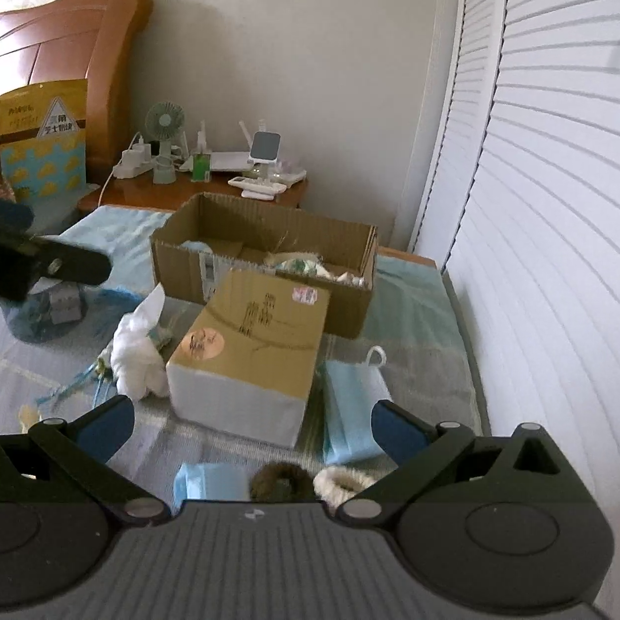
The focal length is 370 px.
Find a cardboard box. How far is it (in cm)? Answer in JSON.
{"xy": [240, 229], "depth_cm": 46.4}
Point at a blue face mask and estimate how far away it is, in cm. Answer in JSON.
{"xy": [350, 388], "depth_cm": 26.5}
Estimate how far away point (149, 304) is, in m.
0.288
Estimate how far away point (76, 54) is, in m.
0.778
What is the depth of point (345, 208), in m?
1.032
